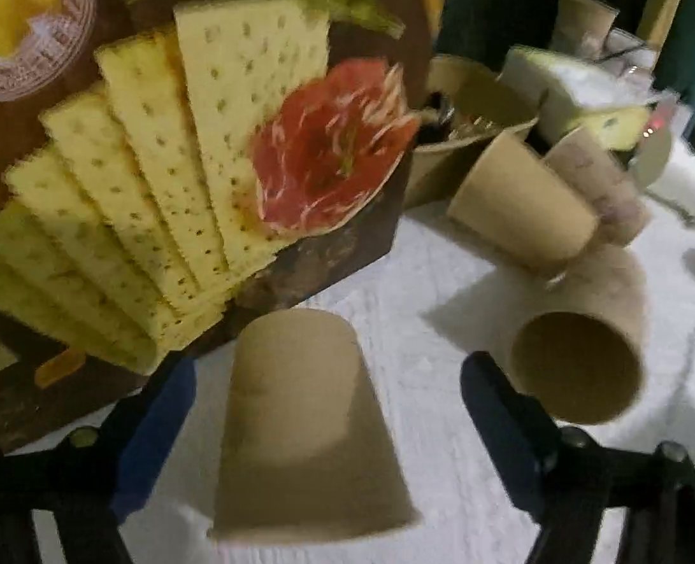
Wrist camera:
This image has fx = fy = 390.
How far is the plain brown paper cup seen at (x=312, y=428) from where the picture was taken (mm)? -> Approx. 110 millimeters.
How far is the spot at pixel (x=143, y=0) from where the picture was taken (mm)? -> Approx. 68 millimeters.
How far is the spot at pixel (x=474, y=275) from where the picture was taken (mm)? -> Approx. 235 millimeters.
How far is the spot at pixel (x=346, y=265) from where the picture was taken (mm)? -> Approx. 215 millimeters.
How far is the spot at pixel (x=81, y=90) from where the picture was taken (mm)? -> Approx. 72 millimeters.
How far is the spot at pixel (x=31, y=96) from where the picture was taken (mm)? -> Approx. 64 millimeters.
